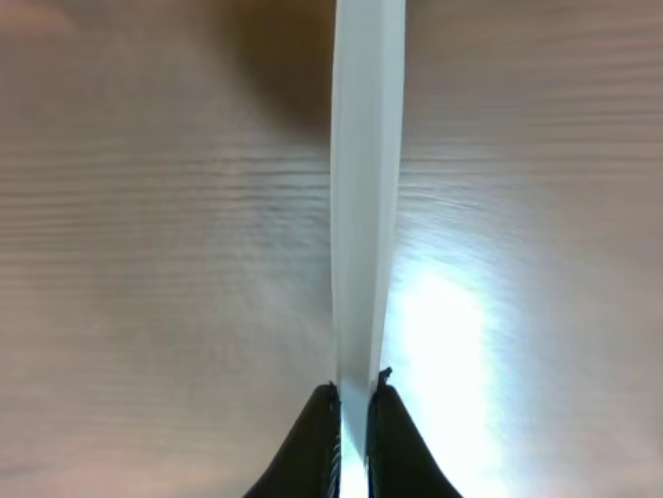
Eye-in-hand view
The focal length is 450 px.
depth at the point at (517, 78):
13.1 centimetres
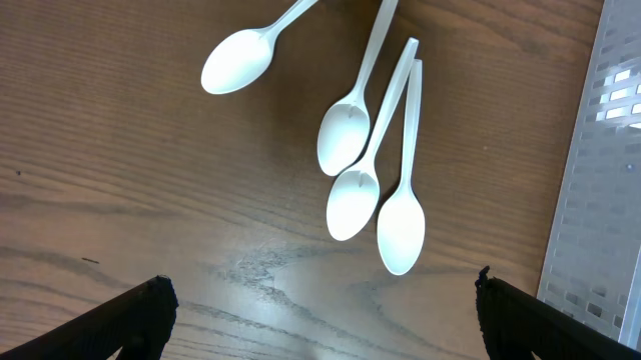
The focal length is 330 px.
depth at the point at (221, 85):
24.1 centimetres
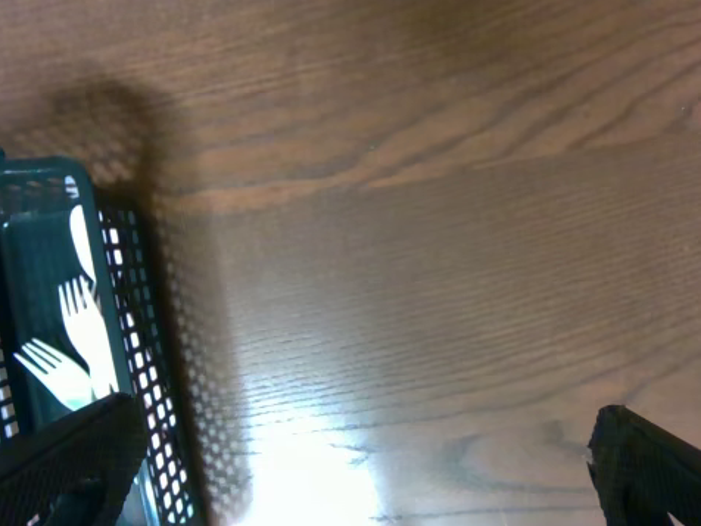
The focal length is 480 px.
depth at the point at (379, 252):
32.4 centimetres
